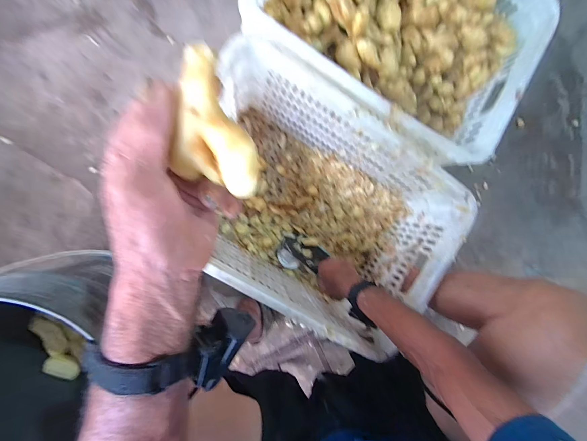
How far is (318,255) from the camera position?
72.8 cm

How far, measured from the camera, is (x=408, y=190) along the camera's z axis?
0.62m

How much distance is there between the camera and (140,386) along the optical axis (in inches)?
7.39

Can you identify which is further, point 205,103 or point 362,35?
point 362,35

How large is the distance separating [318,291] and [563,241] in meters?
0.90

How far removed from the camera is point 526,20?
1.776ft

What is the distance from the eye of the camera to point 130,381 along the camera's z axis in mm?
185

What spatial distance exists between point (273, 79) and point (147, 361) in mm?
477

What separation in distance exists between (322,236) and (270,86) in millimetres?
383

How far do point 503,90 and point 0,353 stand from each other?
1039 mm

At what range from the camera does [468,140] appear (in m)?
0.58

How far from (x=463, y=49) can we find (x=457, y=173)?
39.8cm

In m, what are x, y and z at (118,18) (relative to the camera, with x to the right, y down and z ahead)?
(-0.416, -0.481, 0.643)

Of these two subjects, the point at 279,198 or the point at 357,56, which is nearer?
the point at 357,56

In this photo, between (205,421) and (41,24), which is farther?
(41,24)

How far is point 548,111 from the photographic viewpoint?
0.88 meters

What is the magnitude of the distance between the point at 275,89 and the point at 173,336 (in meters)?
0.48

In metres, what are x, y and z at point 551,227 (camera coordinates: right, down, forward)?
(0.894, 0.024, 0.935)

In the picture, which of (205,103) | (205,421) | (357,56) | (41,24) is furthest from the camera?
(41,24)

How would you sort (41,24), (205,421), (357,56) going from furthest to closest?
(41,24) → (357,56) → (205,421)

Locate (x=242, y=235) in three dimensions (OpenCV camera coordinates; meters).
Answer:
(-0.132, 0.039, 0.704)

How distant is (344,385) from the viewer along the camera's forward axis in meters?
0.45

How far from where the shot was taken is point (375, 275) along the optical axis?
2.179ft
